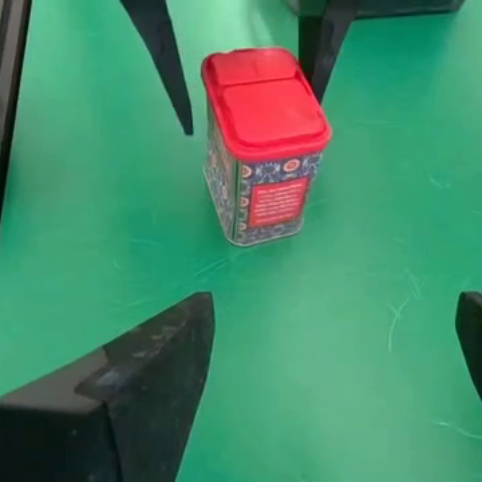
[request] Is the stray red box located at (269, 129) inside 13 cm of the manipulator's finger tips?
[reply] Yes
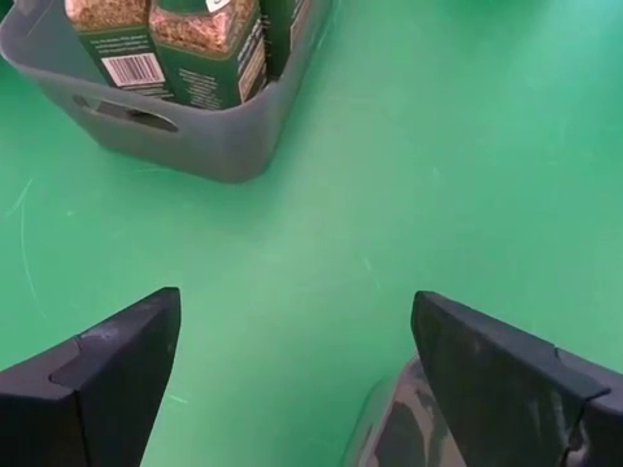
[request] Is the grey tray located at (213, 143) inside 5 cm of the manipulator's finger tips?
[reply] No
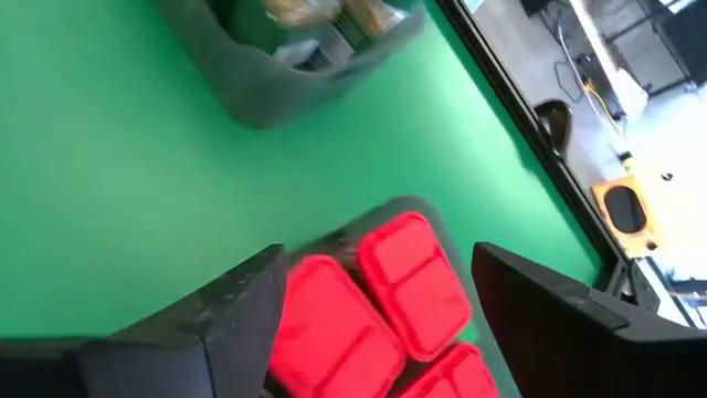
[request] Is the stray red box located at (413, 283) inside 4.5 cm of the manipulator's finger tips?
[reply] No
